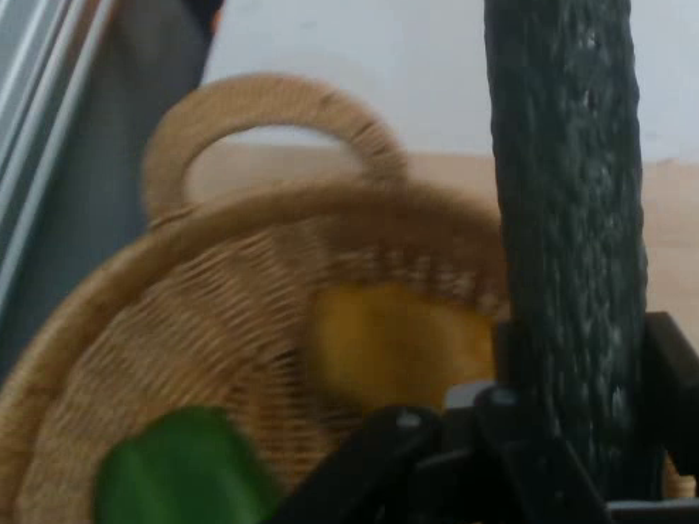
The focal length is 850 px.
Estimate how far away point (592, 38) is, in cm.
15.7
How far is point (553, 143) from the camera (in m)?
0.157
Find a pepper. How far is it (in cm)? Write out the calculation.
Location: (177, 489)
Opposite edges: (95, 485), (278, 485)
Apparent size = 278 − 95 = 183 px
True size ≈ 6.7 cm
Distance = focal length × true size ÷ apparent size = 850 × 6.7 ÷ 183 = 31.1 cm
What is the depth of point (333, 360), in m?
0.360
